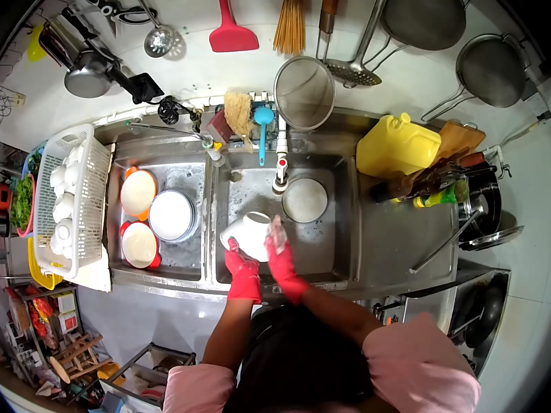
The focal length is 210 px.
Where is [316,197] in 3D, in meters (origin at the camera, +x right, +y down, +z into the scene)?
(0.181, -0.039, 0.928)

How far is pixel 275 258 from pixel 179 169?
1.826ft

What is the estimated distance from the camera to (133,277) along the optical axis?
2.103 feet

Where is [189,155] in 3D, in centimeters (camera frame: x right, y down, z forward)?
(-32.7, -19.7, 74.7)

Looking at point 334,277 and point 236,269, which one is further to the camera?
point 334,277

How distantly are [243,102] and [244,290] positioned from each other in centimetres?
47.1

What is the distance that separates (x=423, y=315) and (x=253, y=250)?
456mm

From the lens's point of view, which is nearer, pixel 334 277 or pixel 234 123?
pixel 234 123

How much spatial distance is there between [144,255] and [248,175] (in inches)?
23.38

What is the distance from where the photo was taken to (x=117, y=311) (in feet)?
4.618

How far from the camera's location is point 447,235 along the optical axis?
721 millimetres

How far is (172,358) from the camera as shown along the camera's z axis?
4.045 feet

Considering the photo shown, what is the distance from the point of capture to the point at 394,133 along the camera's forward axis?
0.459 m

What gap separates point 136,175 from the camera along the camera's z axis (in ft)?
2.587

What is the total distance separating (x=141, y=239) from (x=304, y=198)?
75.9cm

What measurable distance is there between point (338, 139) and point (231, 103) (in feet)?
1.373

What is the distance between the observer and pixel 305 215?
2.959 feet

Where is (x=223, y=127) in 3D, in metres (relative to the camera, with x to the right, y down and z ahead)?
(-0.140, -0.215, 0.536)

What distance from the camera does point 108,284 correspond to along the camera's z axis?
2.056 ft

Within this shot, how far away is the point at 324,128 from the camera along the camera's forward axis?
0.716 metres
